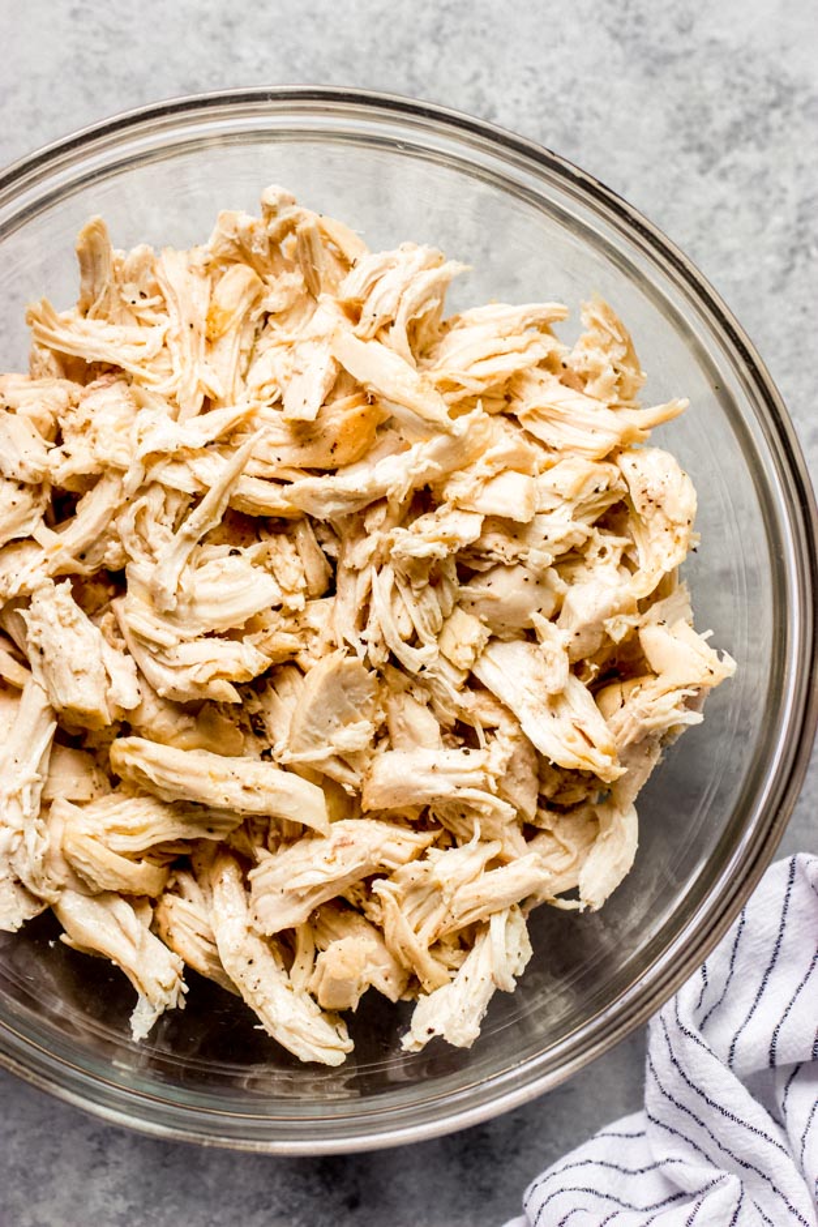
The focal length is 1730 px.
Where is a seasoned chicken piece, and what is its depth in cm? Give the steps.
Position in the image: (218, 782)
Opposite edges: (111, 756), (325, 808)
Size in pixels = √((325 − 111)² + (808 − 756)²) = 220 px
Real size ≈ 5.3 cm
Distance from the camera = focal length × real size ÷ size in pixels = 1730 × 5.3 ÷ 220 = 41.7 cm
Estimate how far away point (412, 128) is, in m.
0.483
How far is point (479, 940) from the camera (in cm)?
43.3
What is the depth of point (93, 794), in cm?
43.5
